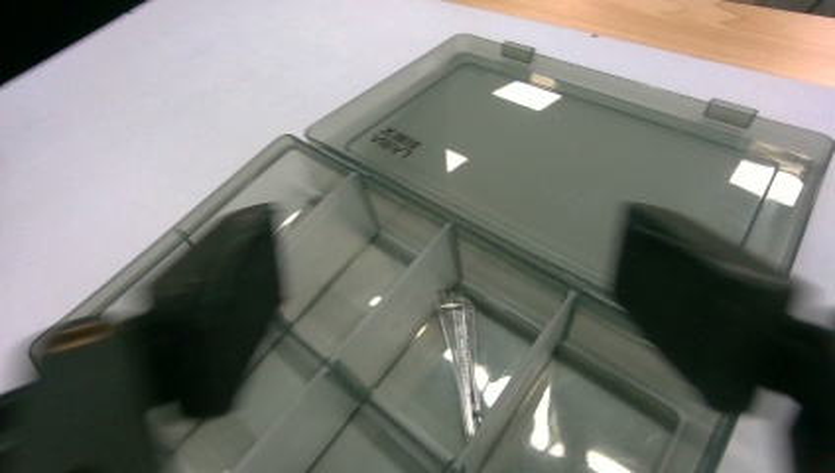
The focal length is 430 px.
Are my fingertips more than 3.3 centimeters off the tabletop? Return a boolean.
True.
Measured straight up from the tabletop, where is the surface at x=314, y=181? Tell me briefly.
Its height is 2.0 centimeters.
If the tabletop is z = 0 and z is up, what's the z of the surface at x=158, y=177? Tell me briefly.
Its height is 0.0 centimeters.
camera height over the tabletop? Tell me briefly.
It's 16.3 centimeters up.
